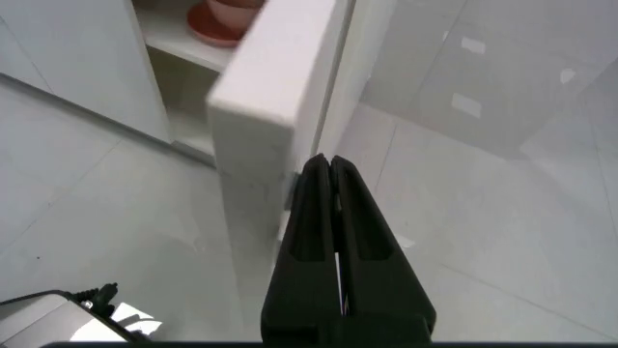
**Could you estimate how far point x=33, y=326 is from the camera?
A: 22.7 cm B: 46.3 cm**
B: 46.3 cm

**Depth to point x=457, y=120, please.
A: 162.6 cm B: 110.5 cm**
B: 110.5 cm

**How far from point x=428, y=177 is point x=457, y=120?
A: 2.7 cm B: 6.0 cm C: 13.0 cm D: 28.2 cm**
D: 28.2 cm

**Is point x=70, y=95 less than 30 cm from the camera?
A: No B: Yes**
A: No

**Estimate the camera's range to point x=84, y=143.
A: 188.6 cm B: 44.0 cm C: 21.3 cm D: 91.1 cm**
D: 91.1 cm

